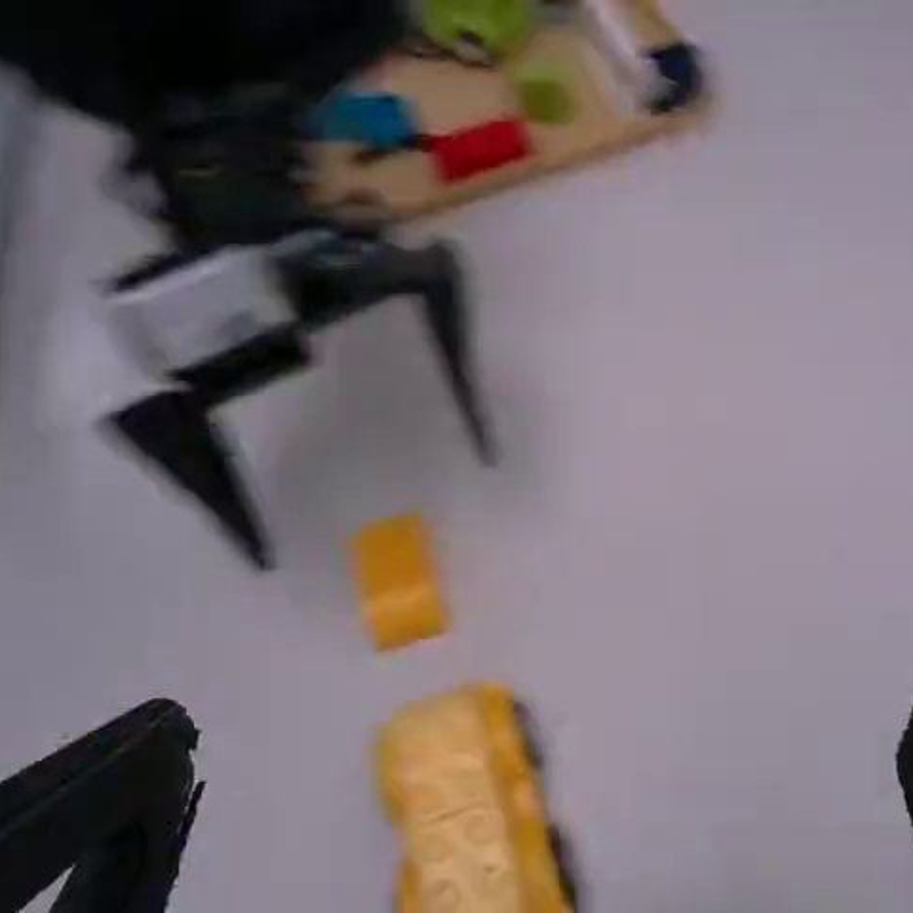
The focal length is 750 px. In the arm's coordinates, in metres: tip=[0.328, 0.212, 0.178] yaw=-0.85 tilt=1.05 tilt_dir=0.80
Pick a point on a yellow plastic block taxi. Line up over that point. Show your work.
Yellow plastic block taxi: at (457, 752)
Where the gripper would land: (634, 882)
Error right in the picture: about -0.059 m
Error up in the picture: about 0.039 m
Picture right, in the arm's axes = (cos(yaw), sin(yaw)) = (cos(-0.85), sin(-0.85)) = (0.660, -0.751)
Picture up, in the arm's axes = (-sin(yaw), cos(yaw)) = (0.751, 0.660)
Move = error right * picture right + error up * picture up = -0.059 * (0.660, -0.751) + 0.039 * (0.751, 0.660) = (-0.010, 0.070) m
New position = tip + move = (0.328, 0.212) + (-0.010, 0.070) = (0.318, 0.282) m
Length of the move = sqrt((-0.010)^2 + 0.070^2) = 0.071 m
Lined up before moving (within 0.02 m)? 0.071 >= 0.02, so no
